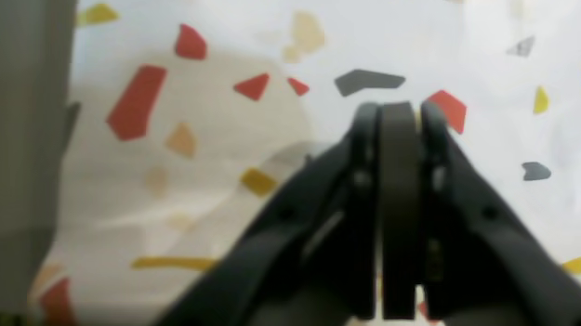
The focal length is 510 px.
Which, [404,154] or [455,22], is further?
[455,22]

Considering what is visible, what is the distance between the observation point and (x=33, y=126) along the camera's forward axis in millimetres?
153

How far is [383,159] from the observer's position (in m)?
0.094

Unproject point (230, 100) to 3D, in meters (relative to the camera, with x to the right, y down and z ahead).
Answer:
(-0.016, -0.017, 0.146)

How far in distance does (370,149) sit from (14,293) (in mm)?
115

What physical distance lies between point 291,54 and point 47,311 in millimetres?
91

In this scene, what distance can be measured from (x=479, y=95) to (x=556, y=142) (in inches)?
1.11

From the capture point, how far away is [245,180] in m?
0.147

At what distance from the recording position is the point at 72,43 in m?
0.149

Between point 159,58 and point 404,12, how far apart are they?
0.225ft

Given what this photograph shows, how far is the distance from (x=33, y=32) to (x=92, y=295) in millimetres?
72

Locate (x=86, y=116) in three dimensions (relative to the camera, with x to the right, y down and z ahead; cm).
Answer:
(-5.1, -1.2, 14.3)

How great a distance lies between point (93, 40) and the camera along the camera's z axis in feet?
0.465

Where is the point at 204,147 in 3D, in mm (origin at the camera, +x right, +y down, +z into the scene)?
(-22, -4, 146)

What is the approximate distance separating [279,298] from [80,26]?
0.098 metres

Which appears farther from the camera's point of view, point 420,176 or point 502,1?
point 502,1

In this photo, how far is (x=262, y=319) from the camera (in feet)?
0.236

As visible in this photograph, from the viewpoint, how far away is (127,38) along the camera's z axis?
142mm

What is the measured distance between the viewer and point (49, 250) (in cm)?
15.5

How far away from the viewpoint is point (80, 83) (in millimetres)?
143

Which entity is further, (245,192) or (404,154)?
(245,192)
